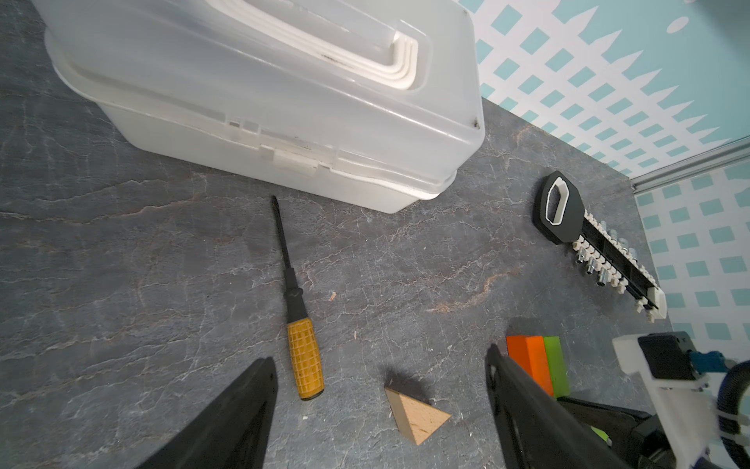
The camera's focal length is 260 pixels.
Q: fingertips to the yellow-handled screwdriver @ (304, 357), forward component along the approach axis only?
A: 76mm
Q: If we only count the gripper's forward direction, how far is the tan prism from the fingertips?
A: 69mm
Q: sideways and vertical correction to aim the gripper at the tan prism?
A: Right 32mm, down 142mm
Q: If the gripper were to line up with the yellow-handled screwdriver, would it shift left or right?
A: Left
